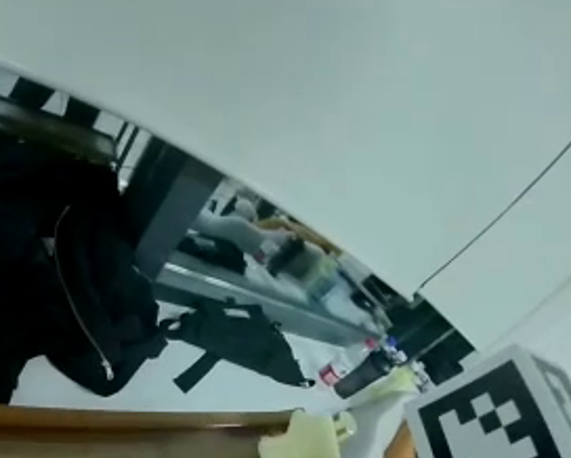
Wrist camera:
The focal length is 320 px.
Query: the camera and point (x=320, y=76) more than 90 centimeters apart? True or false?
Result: False
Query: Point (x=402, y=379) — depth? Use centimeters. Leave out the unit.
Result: 107.4
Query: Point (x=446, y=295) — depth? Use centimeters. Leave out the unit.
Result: 120.0
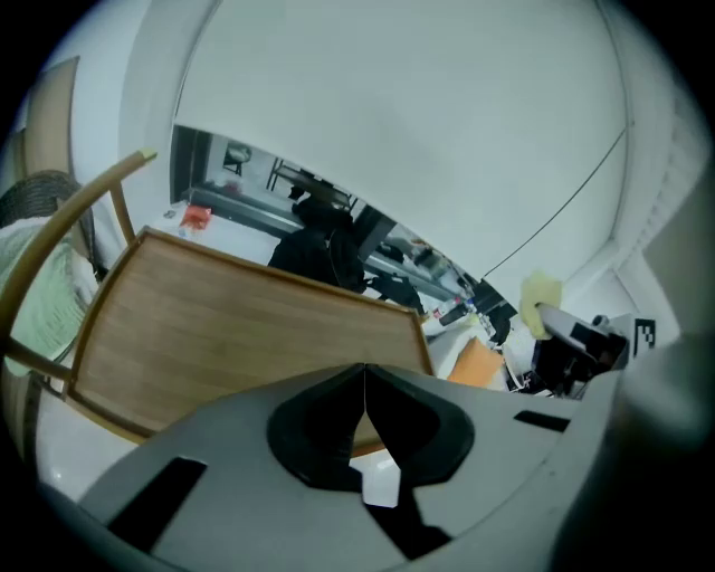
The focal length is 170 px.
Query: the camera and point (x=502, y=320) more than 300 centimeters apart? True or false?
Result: False
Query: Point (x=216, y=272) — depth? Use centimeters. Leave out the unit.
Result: 22.4
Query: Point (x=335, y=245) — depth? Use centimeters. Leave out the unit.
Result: 69.7
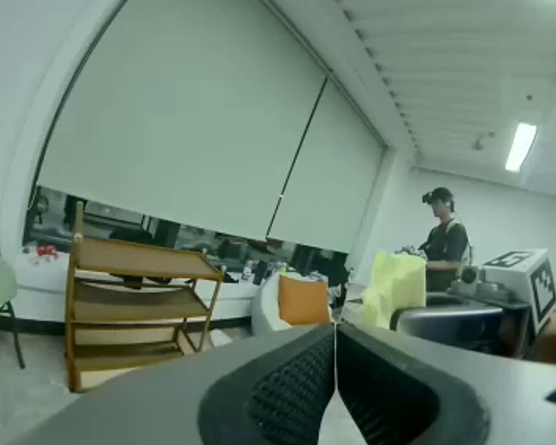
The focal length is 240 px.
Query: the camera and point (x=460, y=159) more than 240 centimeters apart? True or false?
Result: True
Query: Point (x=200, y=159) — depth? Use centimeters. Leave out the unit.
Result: 160.2
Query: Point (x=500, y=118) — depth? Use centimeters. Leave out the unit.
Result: 182.6
